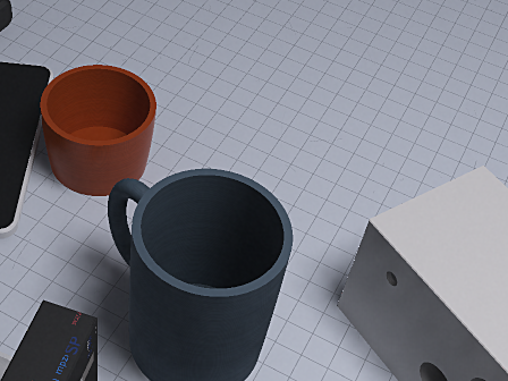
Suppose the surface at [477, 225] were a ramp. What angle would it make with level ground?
0 degrees
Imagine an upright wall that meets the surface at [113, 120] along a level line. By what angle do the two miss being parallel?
7 degrees
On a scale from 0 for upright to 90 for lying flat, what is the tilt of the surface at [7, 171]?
90 degrees
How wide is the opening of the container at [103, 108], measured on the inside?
0.06 m
